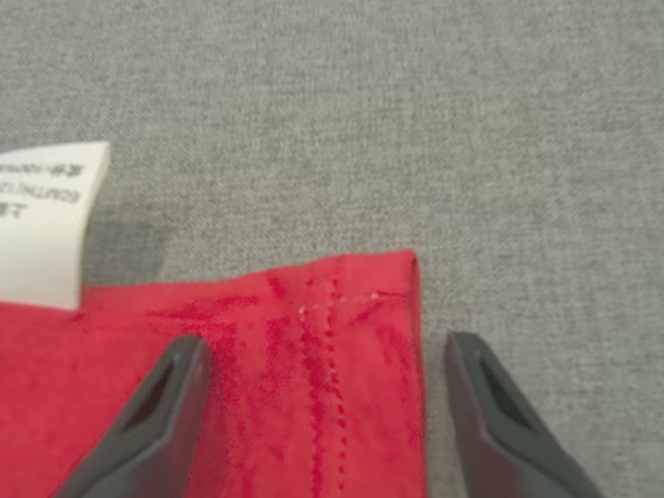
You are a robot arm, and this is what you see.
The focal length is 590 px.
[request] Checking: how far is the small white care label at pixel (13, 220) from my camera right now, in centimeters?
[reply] The camera is 10.0 centimeters from the small white care label at pixel (13, 220).
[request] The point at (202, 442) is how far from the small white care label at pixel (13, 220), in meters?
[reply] Estimated: 0.050 meters.
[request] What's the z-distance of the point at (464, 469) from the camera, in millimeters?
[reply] I'd estimate 89 millimeters.
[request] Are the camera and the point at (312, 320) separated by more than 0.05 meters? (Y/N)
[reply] Y
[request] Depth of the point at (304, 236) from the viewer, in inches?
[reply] About 4.8 inches.
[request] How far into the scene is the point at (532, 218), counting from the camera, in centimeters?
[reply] Looks like 11.9 centimeters.
